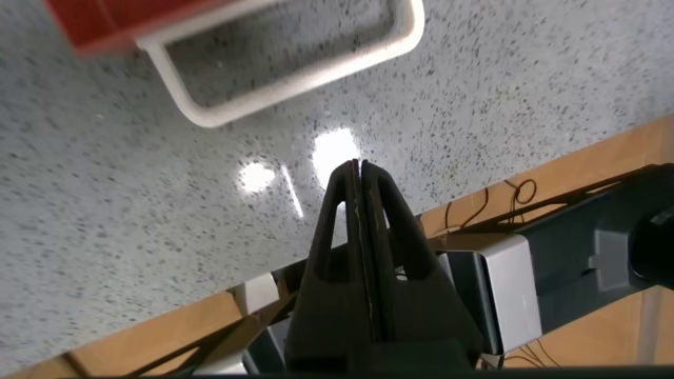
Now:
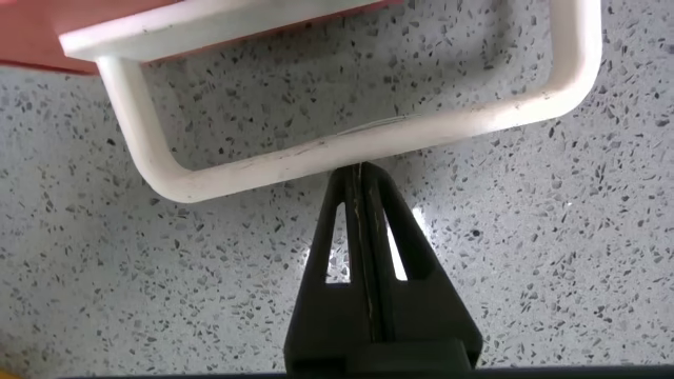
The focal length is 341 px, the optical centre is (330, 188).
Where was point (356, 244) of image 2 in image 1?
on the gripper
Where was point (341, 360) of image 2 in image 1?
on the gripper
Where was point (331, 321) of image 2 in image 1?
on the gripper
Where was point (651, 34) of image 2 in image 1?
out of view
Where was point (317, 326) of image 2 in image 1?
on the gripper
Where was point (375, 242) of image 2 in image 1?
on the gripper
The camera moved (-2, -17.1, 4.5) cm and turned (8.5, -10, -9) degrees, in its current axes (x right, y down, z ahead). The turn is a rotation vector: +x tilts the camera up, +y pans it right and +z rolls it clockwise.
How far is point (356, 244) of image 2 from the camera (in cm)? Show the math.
Same point in image 1: it moves with the camera, so can't triangulate
Estimated depth ≈ 9.1 cm
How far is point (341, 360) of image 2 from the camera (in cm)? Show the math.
Same point in image 1: it moves with the camera, so can't triangulate
Estimated depth ≈ 6.4 cm
